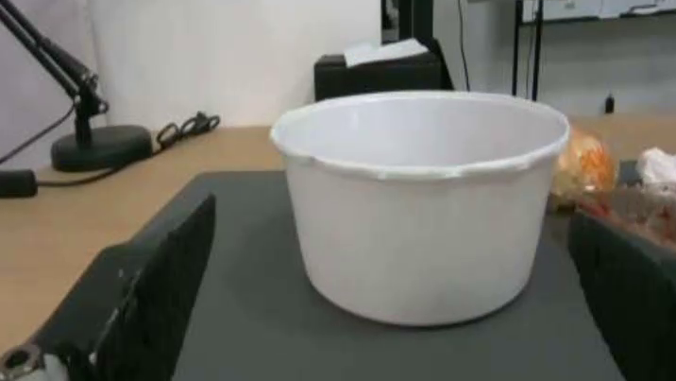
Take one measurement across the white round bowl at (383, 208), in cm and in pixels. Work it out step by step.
Real span: about 17.1 cm
Edge pixels: (294, 208), (544, 208)
Span in the image = 544 - 294 = 250 px
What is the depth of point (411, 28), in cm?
95.1
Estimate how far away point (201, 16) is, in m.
0.815
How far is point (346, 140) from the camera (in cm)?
44.6
